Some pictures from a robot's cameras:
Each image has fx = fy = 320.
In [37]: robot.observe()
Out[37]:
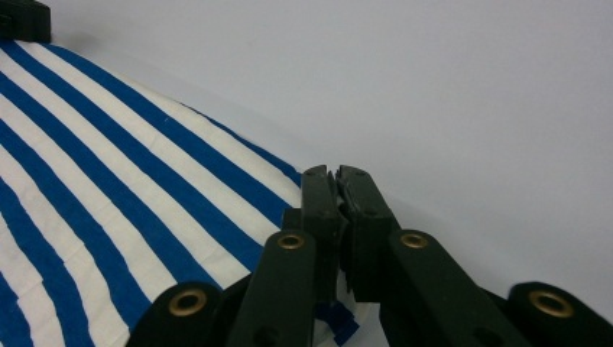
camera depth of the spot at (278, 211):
5 in.
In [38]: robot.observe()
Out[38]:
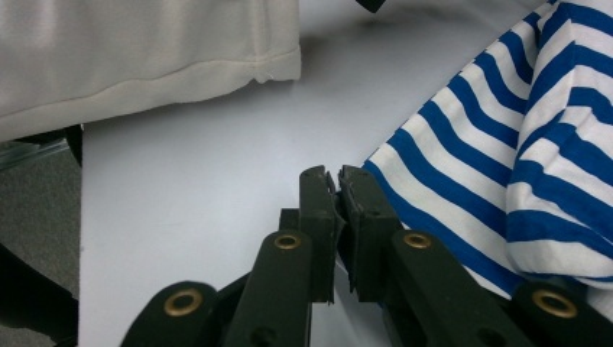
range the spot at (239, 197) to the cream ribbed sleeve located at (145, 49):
3 in.
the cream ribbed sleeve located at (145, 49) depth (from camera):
6 in.
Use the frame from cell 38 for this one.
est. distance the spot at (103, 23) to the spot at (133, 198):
3 in.
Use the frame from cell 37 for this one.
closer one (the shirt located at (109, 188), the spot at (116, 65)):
The shirt located at (109, 188).
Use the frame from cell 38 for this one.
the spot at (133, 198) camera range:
6 in.
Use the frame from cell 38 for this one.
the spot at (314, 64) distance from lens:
7 in.
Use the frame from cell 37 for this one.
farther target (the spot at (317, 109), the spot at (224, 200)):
The spot at (317, 109).
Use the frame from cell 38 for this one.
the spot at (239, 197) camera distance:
6 in.
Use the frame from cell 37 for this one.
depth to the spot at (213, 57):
8 in.
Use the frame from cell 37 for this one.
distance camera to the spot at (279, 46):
8 in.
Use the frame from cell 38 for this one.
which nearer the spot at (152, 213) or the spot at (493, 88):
The spot at (152, 213).
